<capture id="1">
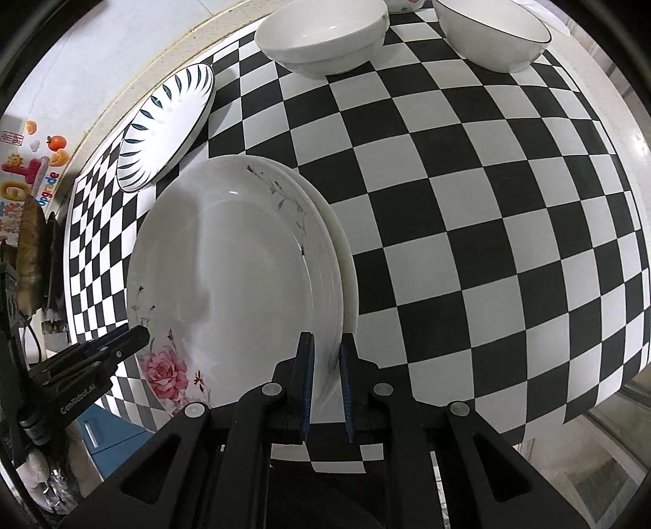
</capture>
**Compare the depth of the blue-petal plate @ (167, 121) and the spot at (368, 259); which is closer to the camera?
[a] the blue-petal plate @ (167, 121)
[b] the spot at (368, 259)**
[b]

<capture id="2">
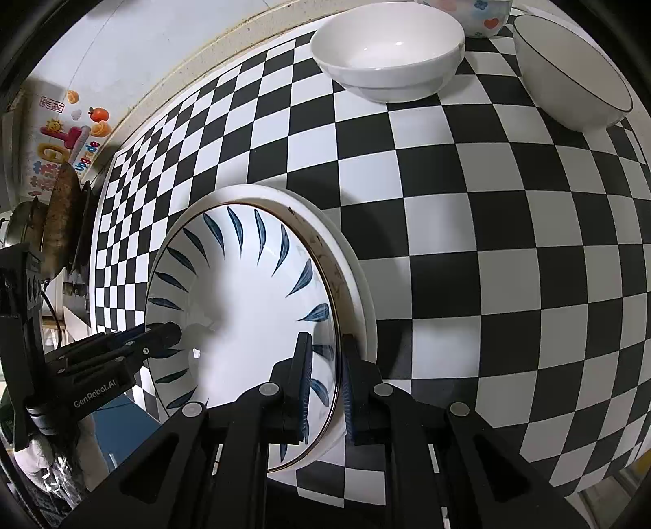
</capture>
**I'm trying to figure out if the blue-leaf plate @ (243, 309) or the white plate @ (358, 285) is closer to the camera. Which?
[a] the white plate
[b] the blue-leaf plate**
[a]

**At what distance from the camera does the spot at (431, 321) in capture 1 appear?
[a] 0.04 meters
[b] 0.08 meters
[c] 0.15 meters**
[c]

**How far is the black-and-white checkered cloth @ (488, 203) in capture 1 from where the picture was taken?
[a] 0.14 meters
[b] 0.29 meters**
[a]

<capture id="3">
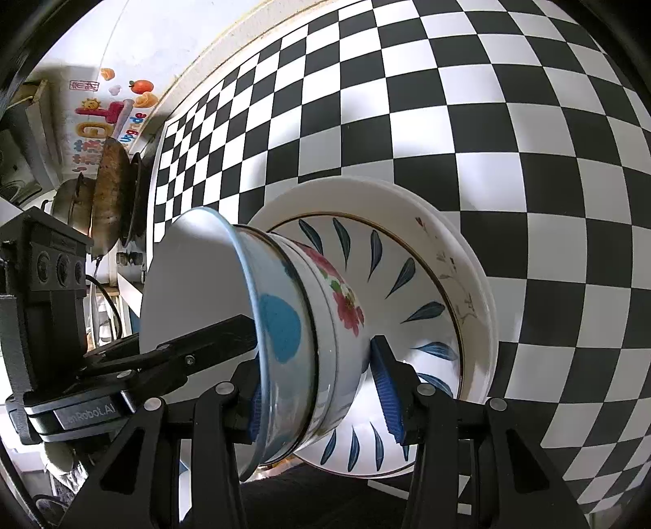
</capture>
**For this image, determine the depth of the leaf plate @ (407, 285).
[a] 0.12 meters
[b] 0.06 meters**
[a]

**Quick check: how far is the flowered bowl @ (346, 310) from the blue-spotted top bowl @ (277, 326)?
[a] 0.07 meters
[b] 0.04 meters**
[b]

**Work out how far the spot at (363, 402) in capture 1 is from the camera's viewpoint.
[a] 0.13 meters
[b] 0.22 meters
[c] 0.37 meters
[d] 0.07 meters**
[d]

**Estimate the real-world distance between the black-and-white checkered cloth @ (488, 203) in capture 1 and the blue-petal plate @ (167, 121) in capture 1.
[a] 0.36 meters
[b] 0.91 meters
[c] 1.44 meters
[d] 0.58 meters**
[a]

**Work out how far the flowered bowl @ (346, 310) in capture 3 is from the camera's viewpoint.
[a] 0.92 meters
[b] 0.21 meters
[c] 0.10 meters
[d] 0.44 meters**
[c]

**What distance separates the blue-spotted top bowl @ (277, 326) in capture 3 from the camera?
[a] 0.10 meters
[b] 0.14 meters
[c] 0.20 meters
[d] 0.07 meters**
[d]

